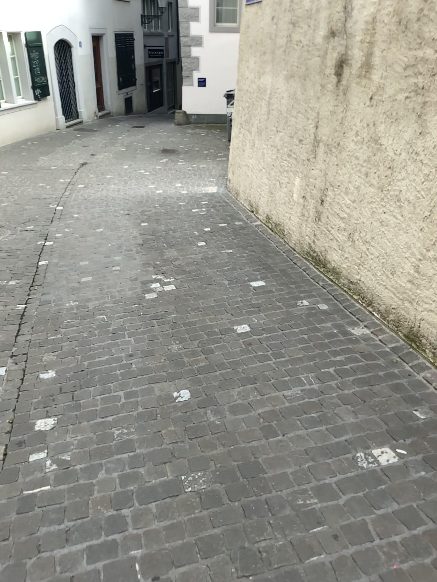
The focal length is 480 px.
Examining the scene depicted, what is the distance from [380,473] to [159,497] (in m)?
0.91

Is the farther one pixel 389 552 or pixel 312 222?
pixel 312 222

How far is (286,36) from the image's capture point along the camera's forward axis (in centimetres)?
467

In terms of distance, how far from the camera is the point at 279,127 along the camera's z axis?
16.3ft

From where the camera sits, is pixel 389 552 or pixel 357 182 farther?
pixel 357 182

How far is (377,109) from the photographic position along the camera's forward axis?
310cm

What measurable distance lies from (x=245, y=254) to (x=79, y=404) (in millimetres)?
2549

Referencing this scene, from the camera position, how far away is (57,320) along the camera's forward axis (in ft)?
11.8

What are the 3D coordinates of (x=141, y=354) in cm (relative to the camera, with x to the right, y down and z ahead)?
(-48, 44, 303)

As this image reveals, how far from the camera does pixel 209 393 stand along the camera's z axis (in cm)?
260

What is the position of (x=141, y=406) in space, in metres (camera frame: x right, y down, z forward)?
(-0.40, 0.64, 2.51)

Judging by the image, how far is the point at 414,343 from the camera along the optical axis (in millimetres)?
2914

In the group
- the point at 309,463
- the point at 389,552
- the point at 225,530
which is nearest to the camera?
the point at 389,552

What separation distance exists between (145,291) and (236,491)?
2.32 m

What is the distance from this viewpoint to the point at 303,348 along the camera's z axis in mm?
3020

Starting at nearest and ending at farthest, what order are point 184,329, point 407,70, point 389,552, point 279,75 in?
point 389,552 < point 407,70 < point 184,329 < point 279,75

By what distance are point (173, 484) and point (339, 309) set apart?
6.45ft

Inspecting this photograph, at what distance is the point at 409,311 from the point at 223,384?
3.97ft

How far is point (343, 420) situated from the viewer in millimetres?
2324

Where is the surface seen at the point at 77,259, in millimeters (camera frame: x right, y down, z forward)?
(-1412, -257, 4863)

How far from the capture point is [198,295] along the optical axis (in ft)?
12.7

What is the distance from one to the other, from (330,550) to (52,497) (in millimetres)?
1096

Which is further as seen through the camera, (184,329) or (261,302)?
(261,302)
